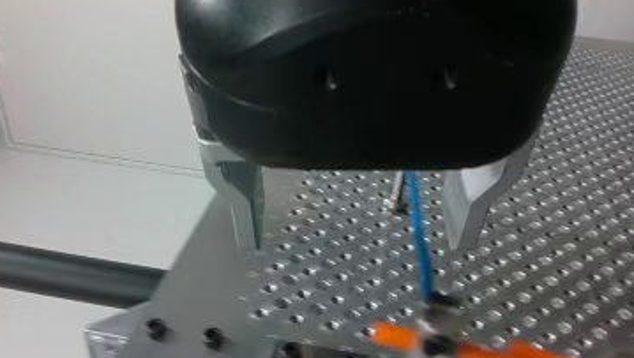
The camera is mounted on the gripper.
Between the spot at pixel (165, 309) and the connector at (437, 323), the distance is 15 cm.
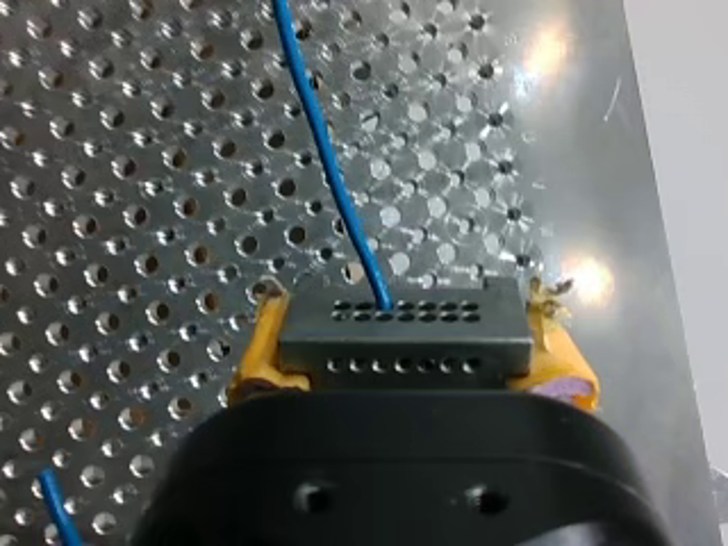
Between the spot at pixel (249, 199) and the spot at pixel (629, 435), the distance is 19 cm.
